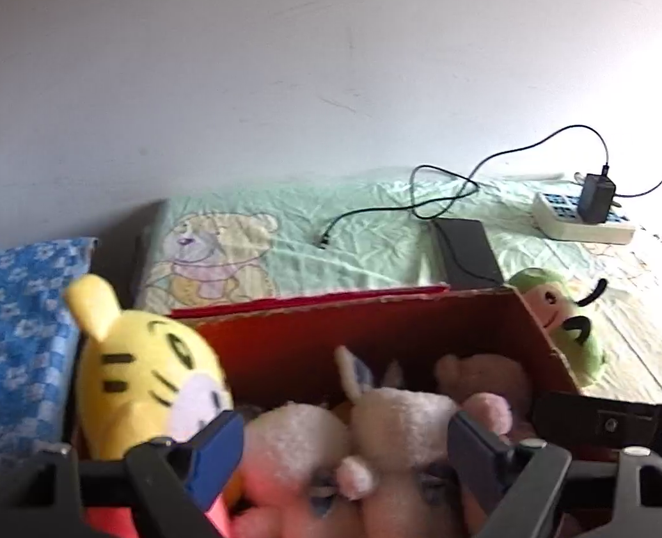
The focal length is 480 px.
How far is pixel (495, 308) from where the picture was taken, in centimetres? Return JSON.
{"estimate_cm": 32.9}

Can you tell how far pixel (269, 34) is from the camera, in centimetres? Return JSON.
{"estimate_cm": 57.6}

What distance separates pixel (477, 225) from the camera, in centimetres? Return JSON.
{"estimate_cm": 62.7}

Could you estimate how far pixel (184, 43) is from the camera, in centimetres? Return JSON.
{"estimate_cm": 56.0}

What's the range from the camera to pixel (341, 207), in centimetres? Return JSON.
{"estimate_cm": 66.3}

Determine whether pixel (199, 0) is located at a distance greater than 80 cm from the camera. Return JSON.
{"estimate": false}

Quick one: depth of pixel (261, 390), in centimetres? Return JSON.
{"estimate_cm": 33.3}

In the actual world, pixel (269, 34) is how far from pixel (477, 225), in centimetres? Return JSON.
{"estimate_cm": 38.1}

